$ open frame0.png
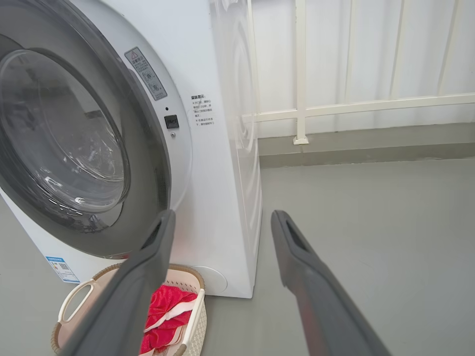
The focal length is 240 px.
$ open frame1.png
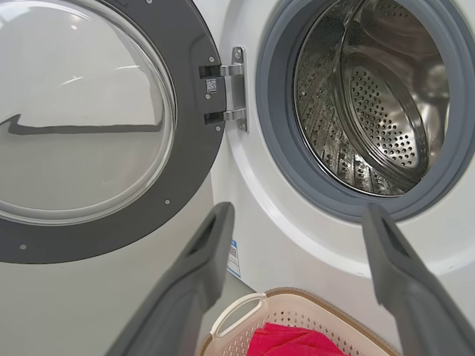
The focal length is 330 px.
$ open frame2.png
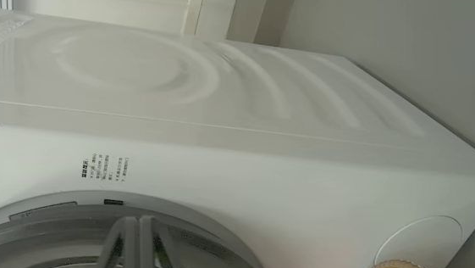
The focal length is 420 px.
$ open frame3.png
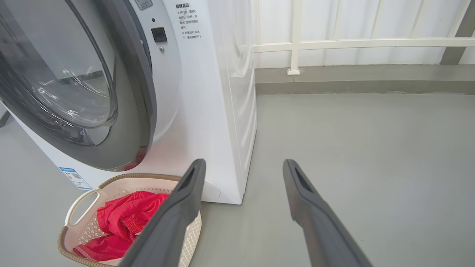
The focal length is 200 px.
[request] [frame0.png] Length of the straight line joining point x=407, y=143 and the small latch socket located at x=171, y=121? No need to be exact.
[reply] 46 inches
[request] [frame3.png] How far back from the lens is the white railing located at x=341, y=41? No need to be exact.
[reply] 44 inches
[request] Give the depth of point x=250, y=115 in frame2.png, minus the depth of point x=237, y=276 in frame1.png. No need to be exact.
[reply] -9 inches
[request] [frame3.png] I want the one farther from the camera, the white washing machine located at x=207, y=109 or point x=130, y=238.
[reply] Point x=130, y=238
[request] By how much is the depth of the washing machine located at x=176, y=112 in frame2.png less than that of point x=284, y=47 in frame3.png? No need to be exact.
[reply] 27 inches
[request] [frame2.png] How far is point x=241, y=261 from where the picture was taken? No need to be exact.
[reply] 18 inches
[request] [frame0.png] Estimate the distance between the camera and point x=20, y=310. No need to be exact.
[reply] 25 inches
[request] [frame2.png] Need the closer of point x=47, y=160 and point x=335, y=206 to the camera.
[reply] Point x=47, y=160
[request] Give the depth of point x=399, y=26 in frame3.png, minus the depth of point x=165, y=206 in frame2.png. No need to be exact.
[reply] 25 inches
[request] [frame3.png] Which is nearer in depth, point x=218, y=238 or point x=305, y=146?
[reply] Point x=218, y=238
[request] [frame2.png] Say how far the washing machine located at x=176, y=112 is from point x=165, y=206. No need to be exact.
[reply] 5 inches
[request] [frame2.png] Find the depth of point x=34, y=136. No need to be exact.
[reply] 15 inches
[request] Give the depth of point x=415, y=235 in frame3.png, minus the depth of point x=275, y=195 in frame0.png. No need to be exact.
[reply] -25 inches
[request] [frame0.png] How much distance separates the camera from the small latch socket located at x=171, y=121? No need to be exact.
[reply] 16 inches
